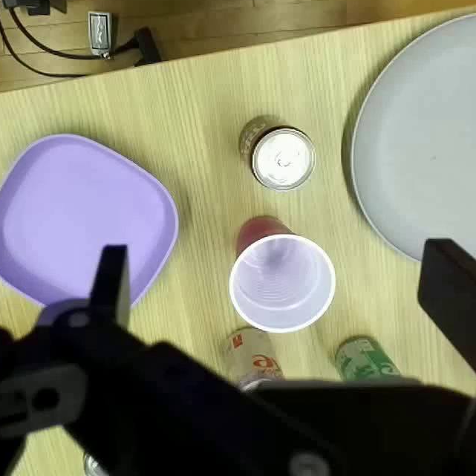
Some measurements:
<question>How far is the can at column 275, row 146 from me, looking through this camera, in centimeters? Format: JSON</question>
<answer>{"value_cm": 45.6}</answer>
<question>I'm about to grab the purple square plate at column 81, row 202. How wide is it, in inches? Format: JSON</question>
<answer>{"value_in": 7.3}</answer>
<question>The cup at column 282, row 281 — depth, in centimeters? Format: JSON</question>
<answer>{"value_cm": 54.9}</answer>
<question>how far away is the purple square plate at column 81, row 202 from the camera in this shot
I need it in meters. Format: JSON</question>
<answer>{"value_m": 0.579}</answer>
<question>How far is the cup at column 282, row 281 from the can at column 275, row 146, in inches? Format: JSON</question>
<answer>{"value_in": 6.2}</answer>
